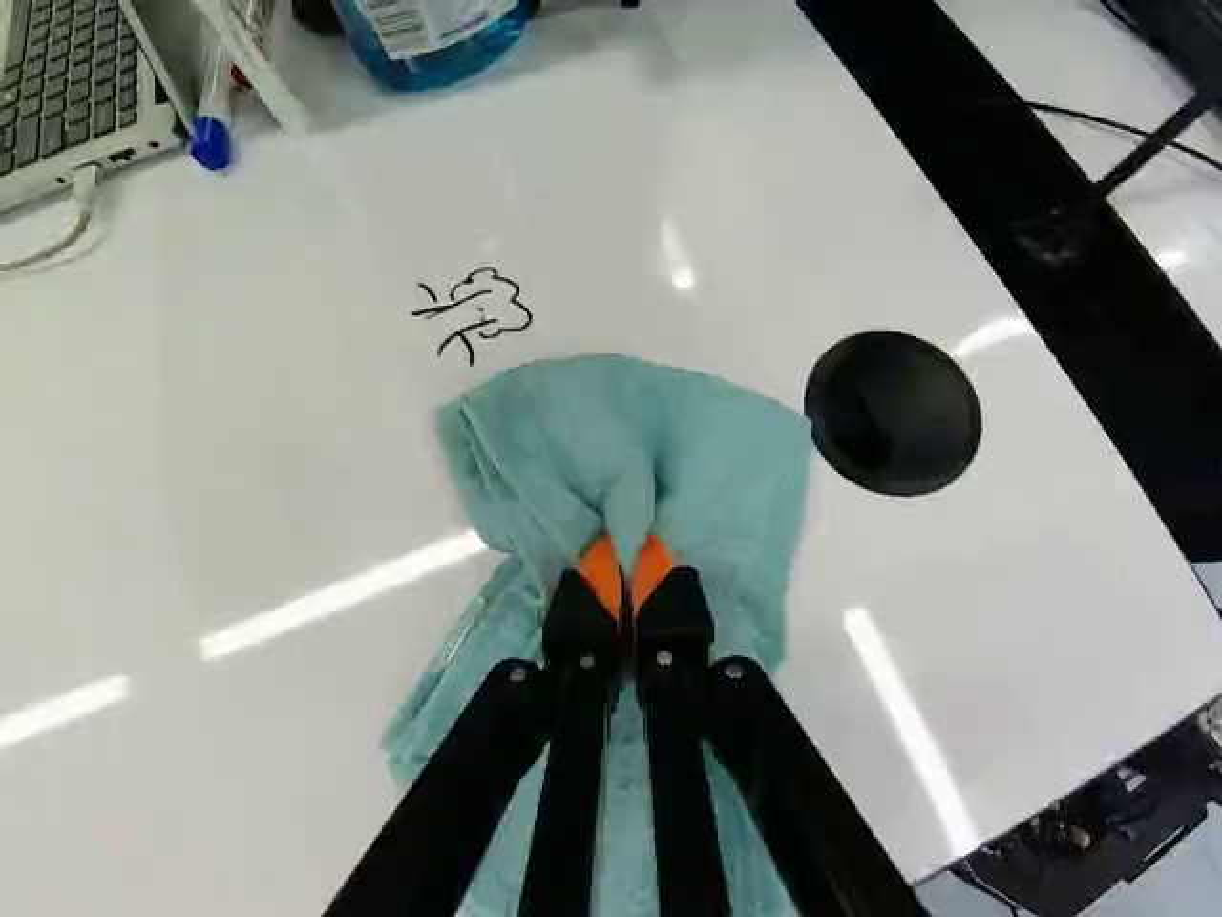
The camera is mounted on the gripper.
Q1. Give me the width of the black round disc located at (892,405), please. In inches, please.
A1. 3.5 in

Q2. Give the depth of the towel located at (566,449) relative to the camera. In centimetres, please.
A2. 20.4 cm

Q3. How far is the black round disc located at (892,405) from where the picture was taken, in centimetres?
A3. 23.5 cm

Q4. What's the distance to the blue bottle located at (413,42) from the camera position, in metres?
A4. 0.256 m

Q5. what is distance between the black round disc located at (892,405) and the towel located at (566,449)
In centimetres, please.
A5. 16.8 cm

